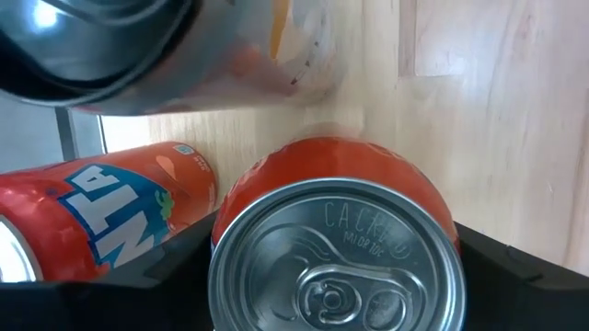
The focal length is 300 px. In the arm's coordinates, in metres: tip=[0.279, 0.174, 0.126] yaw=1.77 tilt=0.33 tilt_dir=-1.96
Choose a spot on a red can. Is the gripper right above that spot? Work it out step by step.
Red can: at (336, 241)
Where the gripper would land: (324, 220)
Error right in the picture ~ 0.009 m
Error up in the picture ~ 0.007 m (measured in the arm's xy plane; from this camera angle, the point appears below the landing spot)
Picture right, in the arm's axes = (cos(yaw), sin(yaw)) = (cos(1.77), sin(1.77)) = (-0.198, 0.980)
Picture up, in the arm's axes = (-sin(yaw), cos(yaw)) = (-0.980, -0.198)
Move = error right * picture right + error up * picture up = 0.009 * (-0.198, 0.980) + 0.007 * (-0.980, -0.198) = (-0.009, 0.007) m
New position = tip + move = (0.279, 0.174) + (-0.009, 0.007) = (0.270, 0.181) m
Length of the move = sqrt((-0.009)**2 + 0.007**2) = 0.011 m
Lined up (within 0.02 m)? 0.011 < 0.02, so yes
